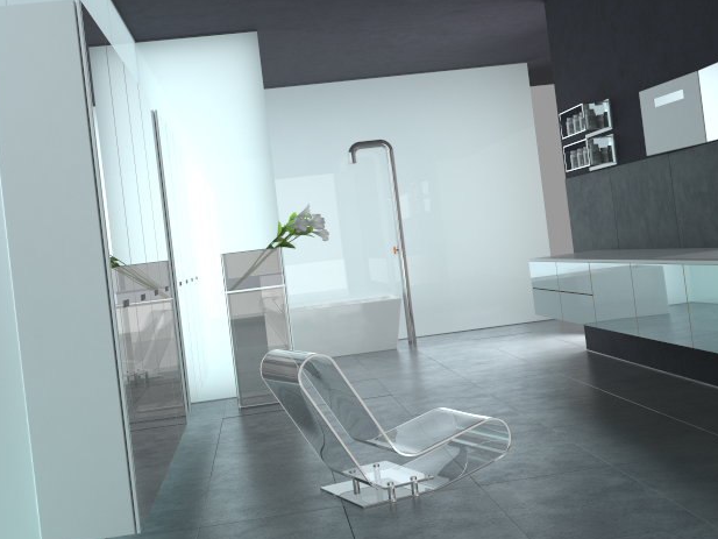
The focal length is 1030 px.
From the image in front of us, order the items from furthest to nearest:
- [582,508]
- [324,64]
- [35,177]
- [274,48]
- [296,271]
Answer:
[296,271] > [324,64] > [274,48] > [582,508] > [35,177]

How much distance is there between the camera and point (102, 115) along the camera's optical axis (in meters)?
4.55

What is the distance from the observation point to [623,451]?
6243 millimetres

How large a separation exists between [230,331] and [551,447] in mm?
4210

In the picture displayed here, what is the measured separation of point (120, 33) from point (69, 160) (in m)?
5.48

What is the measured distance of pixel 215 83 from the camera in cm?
1071

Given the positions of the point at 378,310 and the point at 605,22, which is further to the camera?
the point at 378,310

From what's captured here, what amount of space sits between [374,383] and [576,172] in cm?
303

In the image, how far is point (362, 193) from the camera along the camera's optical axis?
14726 mm

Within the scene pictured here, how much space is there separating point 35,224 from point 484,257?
11125 millimetres

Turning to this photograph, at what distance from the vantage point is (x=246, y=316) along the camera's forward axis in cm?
999

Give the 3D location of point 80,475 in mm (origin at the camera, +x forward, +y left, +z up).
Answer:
(4269, 1133, -838)

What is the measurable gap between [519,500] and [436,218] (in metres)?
9.60

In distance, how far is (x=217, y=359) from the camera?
10.8 meters

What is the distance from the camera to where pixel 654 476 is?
219 inches

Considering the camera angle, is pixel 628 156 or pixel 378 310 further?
pixel 378 310

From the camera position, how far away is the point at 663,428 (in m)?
6.72

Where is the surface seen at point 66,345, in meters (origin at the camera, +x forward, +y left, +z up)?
(4.26, 1.19, -0.31)

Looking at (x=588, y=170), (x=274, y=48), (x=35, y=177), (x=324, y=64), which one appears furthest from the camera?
(x=324, y=64)

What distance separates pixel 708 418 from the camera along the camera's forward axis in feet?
22.5

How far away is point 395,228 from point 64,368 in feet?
32.7

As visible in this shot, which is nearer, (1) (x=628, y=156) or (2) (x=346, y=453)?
(2) (x=346, y=453)

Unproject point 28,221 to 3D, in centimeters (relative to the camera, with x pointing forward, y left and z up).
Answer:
(423, 135, 20)
